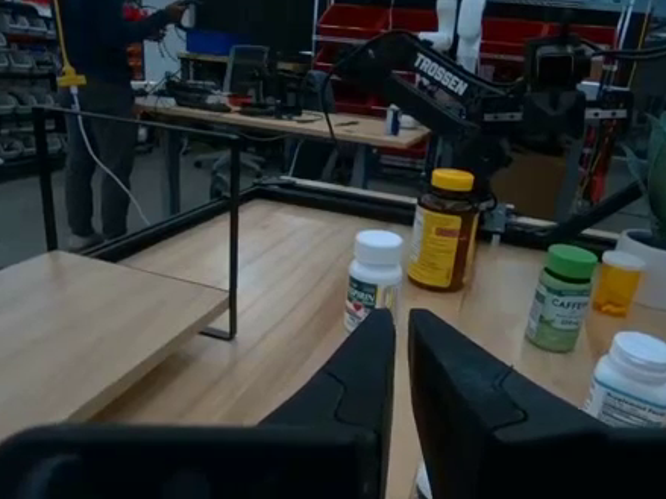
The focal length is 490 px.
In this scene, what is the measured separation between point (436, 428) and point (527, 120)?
60.0 cm

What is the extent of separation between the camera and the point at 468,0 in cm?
213.8

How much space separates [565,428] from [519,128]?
2.117 ft

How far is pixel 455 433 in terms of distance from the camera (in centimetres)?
7.3

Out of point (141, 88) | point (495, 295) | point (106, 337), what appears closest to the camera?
point (106, 337)

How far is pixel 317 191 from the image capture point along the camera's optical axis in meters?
0.91

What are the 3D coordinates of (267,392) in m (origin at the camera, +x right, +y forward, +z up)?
(-0.049, 0.379, -0.109)

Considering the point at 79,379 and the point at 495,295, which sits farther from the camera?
the point at 495,295

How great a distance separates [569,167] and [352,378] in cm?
267.8

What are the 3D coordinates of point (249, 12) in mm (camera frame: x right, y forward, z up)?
(-669, 4007, 1916)

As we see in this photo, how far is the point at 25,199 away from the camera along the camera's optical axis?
321.4 cm

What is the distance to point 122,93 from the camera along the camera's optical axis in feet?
7.45

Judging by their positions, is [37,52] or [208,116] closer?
[208,116]

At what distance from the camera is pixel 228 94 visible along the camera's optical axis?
2945 millimetres

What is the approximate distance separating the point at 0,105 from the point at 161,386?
160.03 inches

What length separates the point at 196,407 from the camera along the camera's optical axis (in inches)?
14.03

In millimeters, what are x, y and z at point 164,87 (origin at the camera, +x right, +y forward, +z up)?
(-935, 2796, 907)

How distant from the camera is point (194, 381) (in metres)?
0.38

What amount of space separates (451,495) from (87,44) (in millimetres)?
2454

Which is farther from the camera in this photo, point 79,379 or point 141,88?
point 141,88

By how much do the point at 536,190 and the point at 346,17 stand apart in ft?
7.44

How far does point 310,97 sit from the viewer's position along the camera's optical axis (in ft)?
10.96

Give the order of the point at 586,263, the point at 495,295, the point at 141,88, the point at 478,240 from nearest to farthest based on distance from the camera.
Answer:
the point at 586,263, the point at 495,295, the point at 478,240, the point at 141,88
